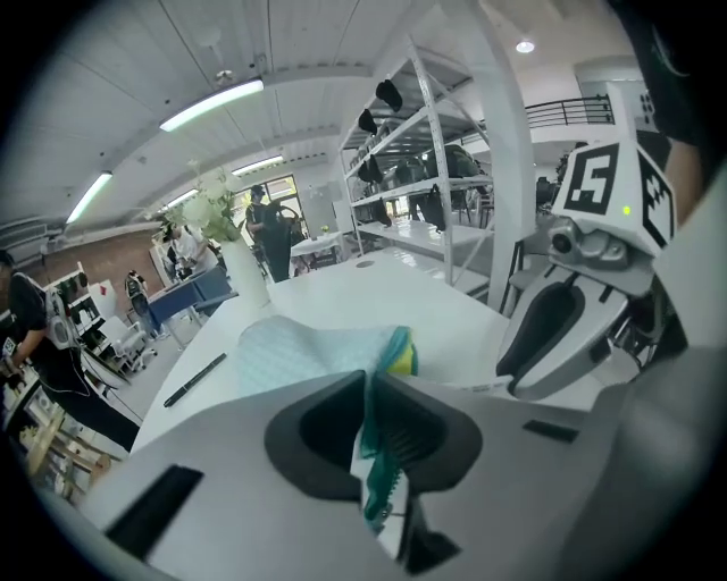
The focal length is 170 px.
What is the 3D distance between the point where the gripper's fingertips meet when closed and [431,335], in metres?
0.134

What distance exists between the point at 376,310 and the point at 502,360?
208 millimetres

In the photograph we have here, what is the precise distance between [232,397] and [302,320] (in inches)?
6.89

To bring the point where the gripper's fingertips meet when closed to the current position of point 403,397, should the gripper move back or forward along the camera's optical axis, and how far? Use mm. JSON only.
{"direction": "back", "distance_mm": 30}

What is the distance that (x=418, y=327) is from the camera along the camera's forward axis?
237 mm

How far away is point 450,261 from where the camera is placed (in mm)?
1030

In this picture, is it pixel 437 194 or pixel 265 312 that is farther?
pixel 437 194

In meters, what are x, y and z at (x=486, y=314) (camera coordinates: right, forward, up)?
(0.176, 0.223, -0.038)

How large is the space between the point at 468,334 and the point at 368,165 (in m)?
1.765

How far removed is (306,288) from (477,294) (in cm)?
155.3

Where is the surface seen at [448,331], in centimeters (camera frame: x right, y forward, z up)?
(10.9, 21.5, -5.8)

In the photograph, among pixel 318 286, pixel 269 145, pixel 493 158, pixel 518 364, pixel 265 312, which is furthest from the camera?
pixel 269 145

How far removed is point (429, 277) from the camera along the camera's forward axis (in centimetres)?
36.5

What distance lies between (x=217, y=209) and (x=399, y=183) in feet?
5.212

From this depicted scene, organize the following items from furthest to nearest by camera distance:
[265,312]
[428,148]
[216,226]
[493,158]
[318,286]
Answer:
[428,148]
[493,158]
[318,286]
[265,312]
[216,226]

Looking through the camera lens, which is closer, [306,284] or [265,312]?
[265,312]

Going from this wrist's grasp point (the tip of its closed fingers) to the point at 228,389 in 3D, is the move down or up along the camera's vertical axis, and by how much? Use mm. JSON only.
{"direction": "down", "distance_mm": 90}

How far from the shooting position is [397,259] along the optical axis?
1.672 feet

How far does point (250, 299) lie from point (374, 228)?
76.06 inches

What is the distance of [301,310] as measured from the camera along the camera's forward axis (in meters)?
0.349

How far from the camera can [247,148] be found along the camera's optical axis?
2476mm

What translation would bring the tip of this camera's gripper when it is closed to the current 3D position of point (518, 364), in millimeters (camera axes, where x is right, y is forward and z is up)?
(117, -2, -9)

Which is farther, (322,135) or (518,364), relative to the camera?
(322,135)

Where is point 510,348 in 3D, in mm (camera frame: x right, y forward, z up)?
(119, 114, -50)

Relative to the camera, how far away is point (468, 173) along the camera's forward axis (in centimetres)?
92.3

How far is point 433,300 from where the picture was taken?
289 millimetres

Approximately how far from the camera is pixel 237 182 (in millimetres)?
262
